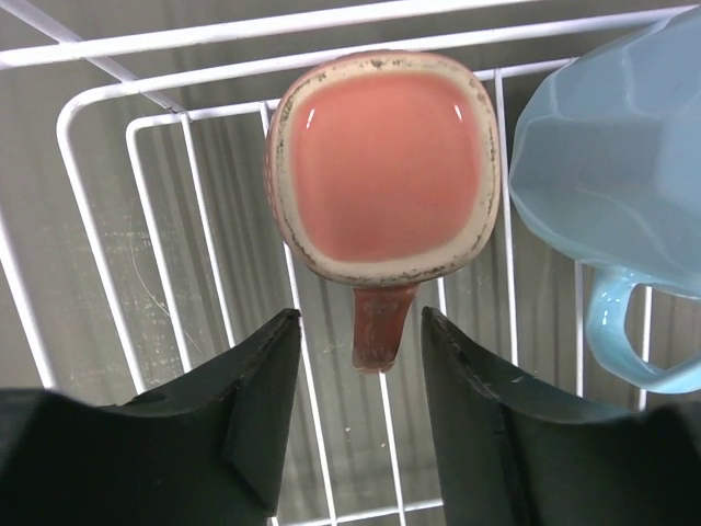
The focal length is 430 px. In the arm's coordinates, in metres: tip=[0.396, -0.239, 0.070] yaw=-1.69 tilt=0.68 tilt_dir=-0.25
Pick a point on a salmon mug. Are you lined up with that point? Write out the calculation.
Salmon mug: pixel (383, 156)
Where the gripper would land if it went straight down: (358, 318)
Error right in the image ≈ -0.001 m
Error up in the image ≈ 0.052 m
Image right, in the arm's axes = (cos(yaw), sin(yaw)) = (cos(-1.69), sin(-1.69)) = (-0.119, -0.993)
Image up, in the arm's axes = (-sin(yaw), cos(yaw)) = (0.993, -0.119)
Move = error right × image right + error up × image up = -0.001 × (-0.119, -0.993) + 0.052 × (0.993, -0.119) = (0.052, -0.005) m
Goal = tip + move = (0.396, -0.239) + (0.052, -0.005) = (0.448, -0.244) m
Length of the move = √(0.052² + (-0.005)²) = 0.052 m
Lined up (within 0.02 m)? 0.052 ≥ 0.02, so no
